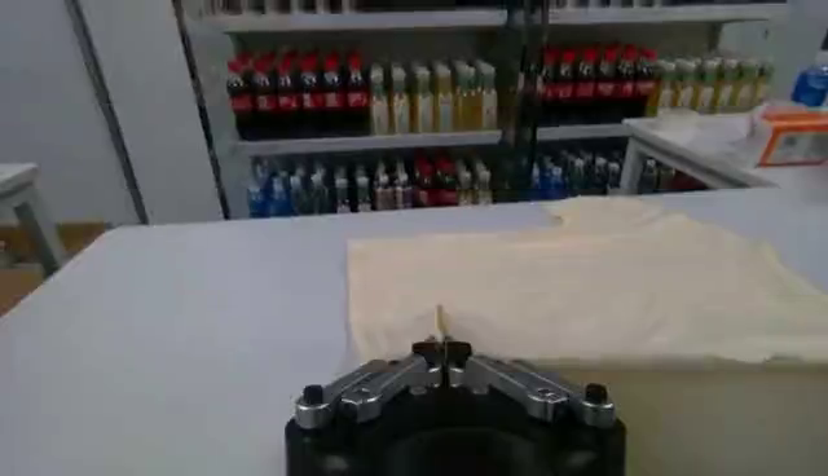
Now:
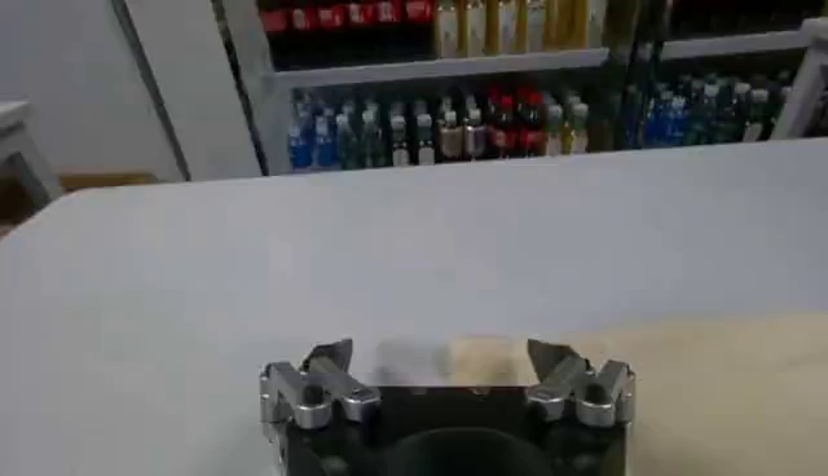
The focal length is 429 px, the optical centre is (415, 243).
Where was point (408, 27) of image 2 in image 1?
[349, 112]
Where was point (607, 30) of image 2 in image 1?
[498, 119]
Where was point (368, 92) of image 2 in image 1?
[317, 159]
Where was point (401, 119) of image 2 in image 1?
[344, 181]
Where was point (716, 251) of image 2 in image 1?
[497, 258]
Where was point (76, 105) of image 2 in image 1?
[44, 162]
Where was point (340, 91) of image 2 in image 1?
[294, 158]
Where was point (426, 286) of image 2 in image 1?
[343, 276]
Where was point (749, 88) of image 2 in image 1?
[606, 161]
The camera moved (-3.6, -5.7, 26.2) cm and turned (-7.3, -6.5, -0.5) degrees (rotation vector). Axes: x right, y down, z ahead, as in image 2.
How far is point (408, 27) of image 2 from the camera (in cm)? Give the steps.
In image 1: (349, 112)
Lens distortion: small
Corrected for the turn = (349, 112) rotated by (7.3, 6.5, 0.5) degrees = (398, 51)
Shift in y = 51 - 27 = 24 px
Pixels from centre = 51 - 243 = -192 px
Depth = (focal length * move down - pixels from centre * move ahead) / shift = (429 * (-5.7) - (-192) * 26.2) / 24 = (-2445.3 - (-5030.4)) / 24 = 2585.1 / 24 = 107.7 cm
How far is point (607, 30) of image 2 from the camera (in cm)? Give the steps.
In image 1: (498, 119)
Lens distortion: small
Corrected for the turn = (498, 119) rotated by (7.3, 6.5, 0.5) degrees = (557, 53)
Shift in x = 557 - 607 = -50 px
Pixels from centre = 557 - 415 = 142 px
Depth = (focal length * move right - pixels from centre * move ahead) / shift = (429 * (-3.6) - 142 * 26.2) / (-50) = (-1544.4 - 3720.4) / (-50) = -5264.8 / (-50) = 105.3 cm
